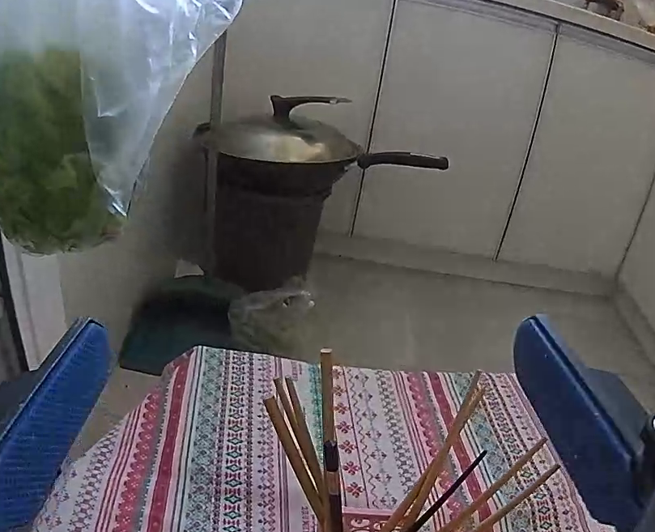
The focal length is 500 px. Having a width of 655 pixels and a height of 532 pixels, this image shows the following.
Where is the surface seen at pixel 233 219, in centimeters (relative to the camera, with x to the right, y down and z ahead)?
(-19.5, -9.4, 102.4)

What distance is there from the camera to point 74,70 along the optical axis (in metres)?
0.19

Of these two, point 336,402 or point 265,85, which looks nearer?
point 336,402

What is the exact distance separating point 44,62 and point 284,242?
33.78 inches

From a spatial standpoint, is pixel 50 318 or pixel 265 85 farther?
pixel 265 85

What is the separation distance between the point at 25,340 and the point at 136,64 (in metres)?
0.28

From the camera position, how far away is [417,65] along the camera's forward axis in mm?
1075

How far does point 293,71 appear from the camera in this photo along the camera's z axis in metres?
1.10

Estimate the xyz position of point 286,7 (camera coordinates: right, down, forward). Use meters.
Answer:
(-0.094, -0.586, 1.030)

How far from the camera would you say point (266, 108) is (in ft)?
3.79

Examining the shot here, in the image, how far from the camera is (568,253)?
129.1 cm

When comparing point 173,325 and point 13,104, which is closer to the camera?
point 13,104

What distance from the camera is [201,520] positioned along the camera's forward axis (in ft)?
1.35

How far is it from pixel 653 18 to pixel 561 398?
1.67 metres

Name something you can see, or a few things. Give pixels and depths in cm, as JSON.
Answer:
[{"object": "striped tablecloth", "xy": [194, 506], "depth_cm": 42.2}, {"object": "dark bin", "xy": [263, 235], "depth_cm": 102.2}, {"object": "lidded wok", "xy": [283, 142], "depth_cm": 92.3}]

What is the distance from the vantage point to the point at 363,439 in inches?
20.49

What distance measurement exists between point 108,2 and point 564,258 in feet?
4.45

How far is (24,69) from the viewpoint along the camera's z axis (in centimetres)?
18.6
